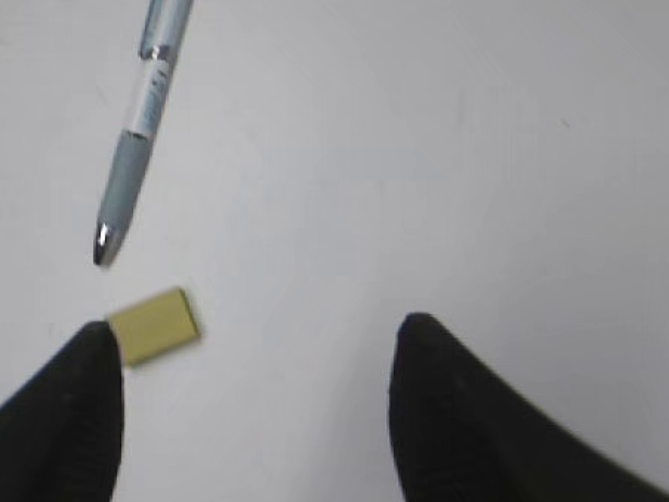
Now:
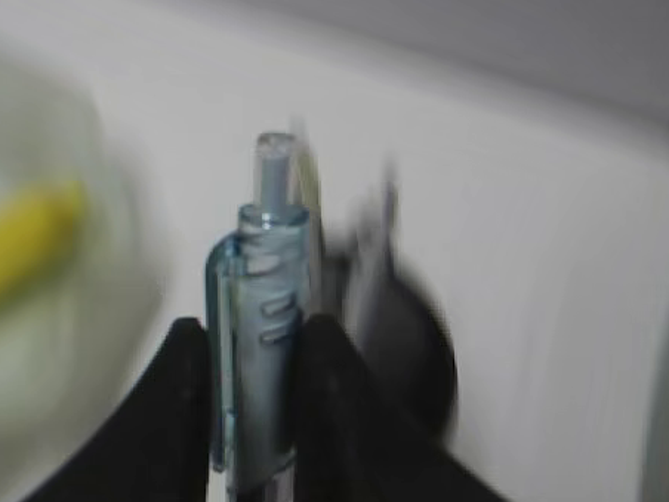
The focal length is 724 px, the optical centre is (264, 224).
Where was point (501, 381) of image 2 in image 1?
out of view
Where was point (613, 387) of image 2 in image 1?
out of view
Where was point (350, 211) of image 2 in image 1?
out of view
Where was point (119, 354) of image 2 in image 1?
out of view
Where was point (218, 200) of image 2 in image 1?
out of view
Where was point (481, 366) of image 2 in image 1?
out of view
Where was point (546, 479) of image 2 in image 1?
out of view
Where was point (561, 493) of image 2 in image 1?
out of view
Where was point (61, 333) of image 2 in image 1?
out of view
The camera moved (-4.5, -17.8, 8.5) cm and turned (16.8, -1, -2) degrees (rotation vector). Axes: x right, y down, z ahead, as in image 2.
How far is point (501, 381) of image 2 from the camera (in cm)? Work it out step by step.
Same point in image 1: out of view, so can't triangulate
Depth by eye ≈ 28.1 cm
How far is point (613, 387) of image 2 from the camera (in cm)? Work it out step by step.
Same point in image 1: out of view, so can't triangulate
Depth by eye ≈ 27.7 cm
